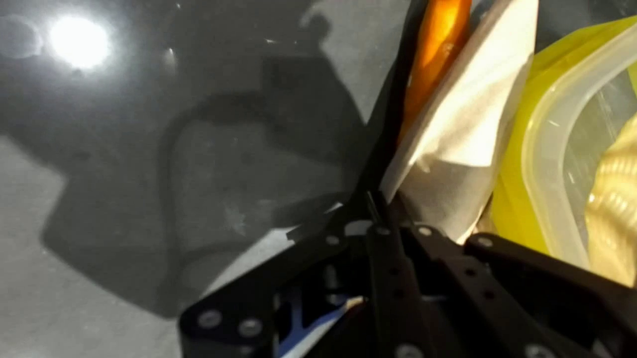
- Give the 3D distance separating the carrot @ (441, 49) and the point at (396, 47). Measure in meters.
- ~0.025 metres
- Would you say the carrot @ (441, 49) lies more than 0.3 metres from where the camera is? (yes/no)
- no
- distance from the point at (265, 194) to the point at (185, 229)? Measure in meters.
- ~0.042 metres
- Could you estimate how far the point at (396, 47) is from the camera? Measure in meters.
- ~0.179 metres
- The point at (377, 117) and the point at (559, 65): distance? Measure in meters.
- ~0.083 metres
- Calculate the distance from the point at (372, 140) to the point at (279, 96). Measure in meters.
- ~0.053 metres
